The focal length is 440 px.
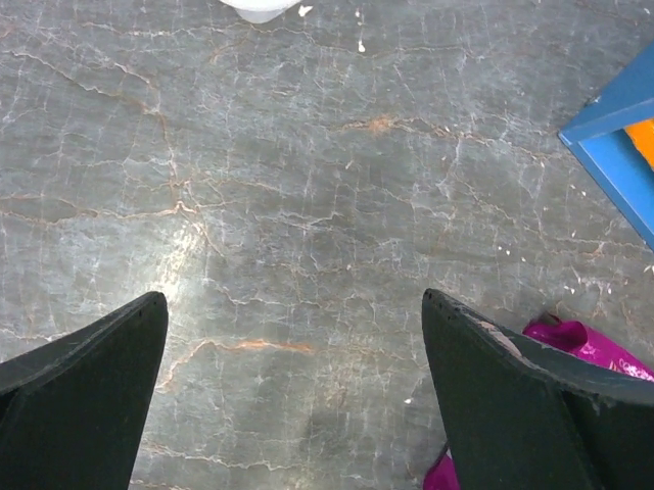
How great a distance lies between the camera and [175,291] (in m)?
0.293

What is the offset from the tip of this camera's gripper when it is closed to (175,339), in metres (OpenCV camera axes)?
(-0.091, 0.045, 0.144)

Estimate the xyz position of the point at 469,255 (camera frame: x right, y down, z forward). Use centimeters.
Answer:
(10.4, 0.8, 33.2)

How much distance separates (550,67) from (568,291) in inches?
6.72

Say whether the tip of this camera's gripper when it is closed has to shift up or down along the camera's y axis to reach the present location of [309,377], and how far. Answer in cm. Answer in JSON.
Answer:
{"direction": "down", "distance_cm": 7.4}

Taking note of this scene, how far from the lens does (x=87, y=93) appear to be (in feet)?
0.928

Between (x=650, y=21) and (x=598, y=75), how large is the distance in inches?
2.46

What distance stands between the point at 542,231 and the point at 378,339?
0.490 ft

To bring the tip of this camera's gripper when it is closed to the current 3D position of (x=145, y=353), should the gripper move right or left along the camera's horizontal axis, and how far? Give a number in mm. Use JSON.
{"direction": "left", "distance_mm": 40}

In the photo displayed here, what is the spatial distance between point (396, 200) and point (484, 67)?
0.121 meters

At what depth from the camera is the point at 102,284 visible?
0.931ft

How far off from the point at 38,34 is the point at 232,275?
0.205 meters

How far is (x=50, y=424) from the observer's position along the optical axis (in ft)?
0.248

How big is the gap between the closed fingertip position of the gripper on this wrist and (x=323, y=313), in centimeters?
16.5

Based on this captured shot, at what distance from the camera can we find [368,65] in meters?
0.319

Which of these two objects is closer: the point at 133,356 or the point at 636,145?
the point at 133,356

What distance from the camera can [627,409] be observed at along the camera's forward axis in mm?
59

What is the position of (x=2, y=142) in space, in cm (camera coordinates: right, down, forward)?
(-21.2, -6.7, 27.3)

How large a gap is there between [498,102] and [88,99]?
291 mm

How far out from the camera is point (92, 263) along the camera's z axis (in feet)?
0.927

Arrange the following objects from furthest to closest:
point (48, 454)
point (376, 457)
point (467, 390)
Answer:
1. point (376, 457)
2. point (467, 390)
3. point (48, 454)

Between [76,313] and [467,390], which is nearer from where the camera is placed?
[467,390]

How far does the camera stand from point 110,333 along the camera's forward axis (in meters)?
0.101

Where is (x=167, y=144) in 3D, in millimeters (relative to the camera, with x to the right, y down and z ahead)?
(-109, -68, 292)

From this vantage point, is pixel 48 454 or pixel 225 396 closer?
pixel 48 454

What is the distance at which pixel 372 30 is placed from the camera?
0.320 meters

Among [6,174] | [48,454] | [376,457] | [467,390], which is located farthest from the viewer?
[376,457]
